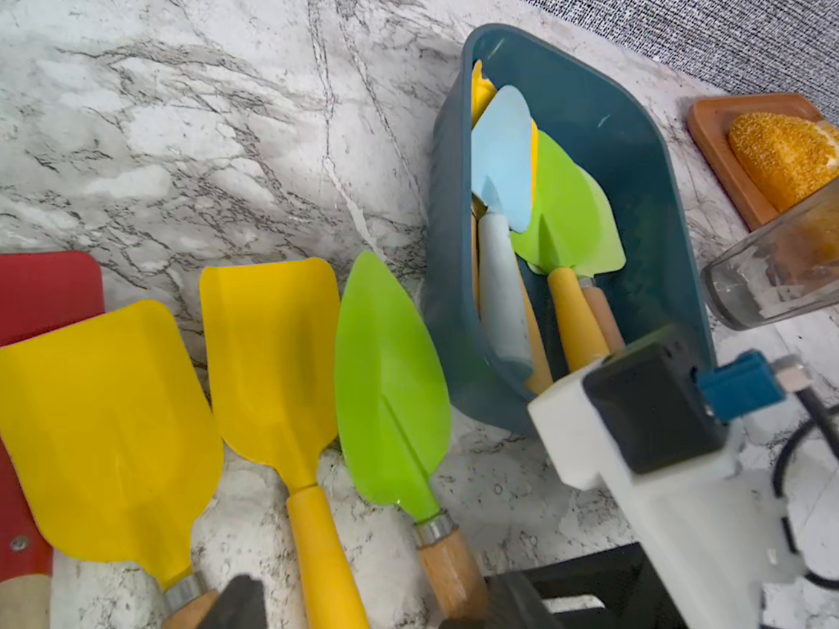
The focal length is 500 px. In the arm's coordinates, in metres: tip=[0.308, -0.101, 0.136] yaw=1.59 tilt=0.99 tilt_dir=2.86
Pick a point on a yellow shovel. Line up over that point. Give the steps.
Yellow shovel: pixel (98, 408)
Going straight down, the gripper lands at: (240, 586)
Error right in the picture ≈ -0.063 m
Error up in the picture ≈ 0.056 m
Picture right, in the arm's axes = (cos(yaw), sin(yaw)) = (cos(1.59), sin(1.59)) = (-0.019, 1.000)
Picture up, in the arm's axes = (-sin(yaw), cos(yaw)) = (-1.000, -0.019)
Move = error right · picture right + error up · picture up = -0.063 · (-0.019, 1.000) + 0.056 · (-1.000, -0.019) = (-0.055, -0.064) m
Target = tip + move = (0.308, -0.101) + (-0.055, -0.064) = (0.253, -0.165) m
Length of the move = √((-0.055)² + (-0.064)²) = 0.084 m
Already lined up (within 0.02 m)? 0.084 ≥ 0.02, so no
